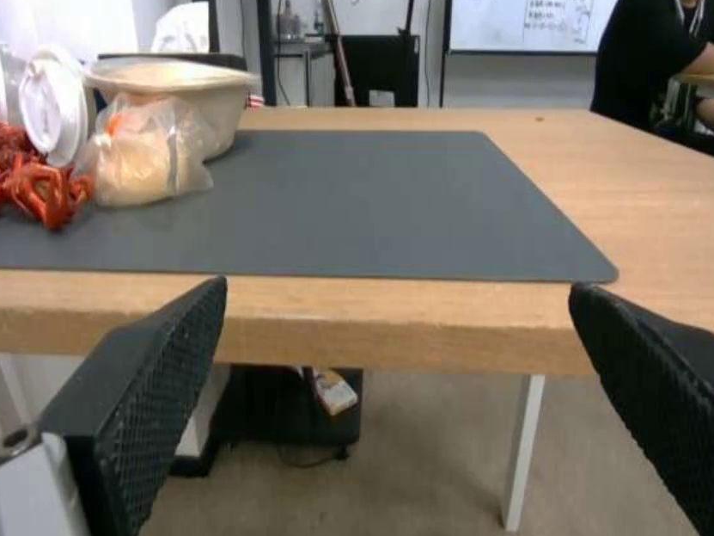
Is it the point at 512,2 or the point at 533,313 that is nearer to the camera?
the point at 533,313

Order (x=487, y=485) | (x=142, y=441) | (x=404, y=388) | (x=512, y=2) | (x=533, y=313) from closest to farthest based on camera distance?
(x=142, y=441)
(x=533, y=313)
(x=487, y=485)
(x=404, y=388)
(x=512, y=2)

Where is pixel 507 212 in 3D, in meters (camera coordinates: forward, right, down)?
(0.291, 0.105, -0.029)

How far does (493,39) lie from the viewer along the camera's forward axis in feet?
7.812

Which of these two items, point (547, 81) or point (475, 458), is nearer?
point (475, 458)

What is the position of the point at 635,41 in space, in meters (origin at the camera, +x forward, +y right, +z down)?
(1.412, 0.952, -0.581)

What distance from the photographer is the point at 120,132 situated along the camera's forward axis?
0.308 metres

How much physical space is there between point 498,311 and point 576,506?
102.5 cm

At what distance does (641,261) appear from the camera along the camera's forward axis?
0.774 ft

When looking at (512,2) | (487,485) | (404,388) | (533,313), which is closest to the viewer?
(533,313)

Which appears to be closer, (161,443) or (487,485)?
(161,443)

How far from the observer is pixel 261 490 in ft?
3.483

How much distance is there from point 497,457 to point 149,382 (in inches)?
47.75

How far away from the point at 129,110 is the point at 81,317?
16.8cm

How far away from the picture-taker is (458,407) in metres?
1.309

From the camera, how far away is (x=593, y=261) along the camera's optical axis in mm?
234

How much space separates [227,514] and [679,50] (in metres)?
1.667

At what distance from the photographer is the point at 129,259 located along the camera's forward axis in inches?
9.55

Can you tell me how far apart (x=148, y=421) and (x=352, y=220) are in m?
0.215

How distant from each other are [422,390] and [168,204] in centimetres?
115.6

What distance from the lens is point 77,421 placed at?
63 mm

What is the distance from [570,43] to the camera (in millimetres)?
2386

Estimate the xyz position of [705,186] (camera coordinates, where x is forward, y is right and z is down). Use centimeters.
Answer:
(35.7, 30.3, -5.3)
